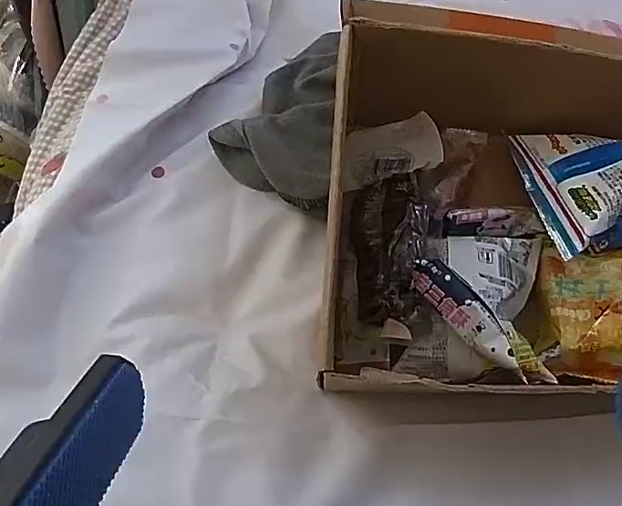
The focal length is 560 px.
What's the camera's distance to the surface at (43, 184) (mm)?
413 millimetres

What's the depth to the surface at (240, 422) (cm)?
28.7 centimetres

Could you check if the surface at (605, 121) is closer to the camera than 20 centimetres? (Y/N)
N

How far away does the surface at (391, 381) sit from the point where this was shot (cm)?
22.6 centimetres

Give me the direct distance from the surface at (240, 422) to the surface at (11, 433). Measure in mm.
138 millimetres

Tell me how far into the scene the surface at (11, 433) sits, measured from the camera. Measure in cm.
28.2 centimetres

